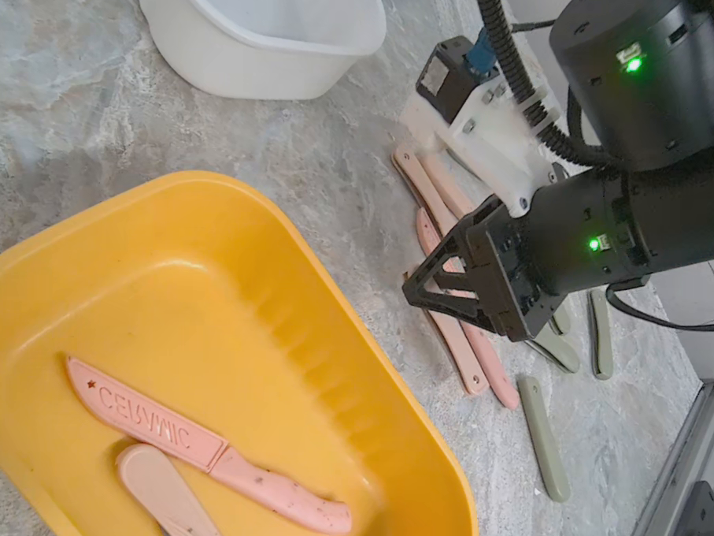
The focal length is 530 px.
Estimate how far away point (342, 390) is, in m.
0.31
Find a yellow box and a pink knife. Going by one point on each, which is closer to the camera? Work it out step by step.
Yellow box: at (177, 284), depth: about 28.9 cm
Pink knife: at (114, 403), depth: about 25.1 cm
Depths: 25.1 < 28.9
Closer: pink knife
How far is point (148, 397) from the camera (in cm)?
26.6
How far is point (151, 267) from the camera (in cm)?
28.1
